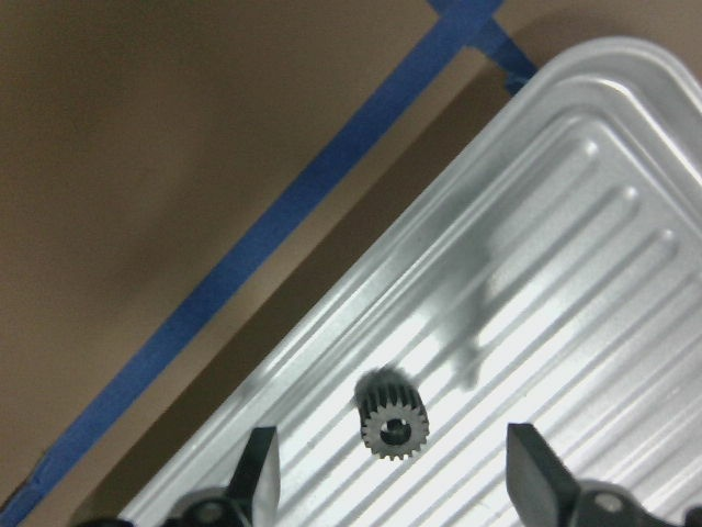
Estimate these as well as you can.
the small toothed bearing gear up/down offset (gripper frame)	0.015 m up
jaws-to-ribbed metal tray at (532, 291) translation	0.044 m to the right; 0.049 m up; 0.006 m forward
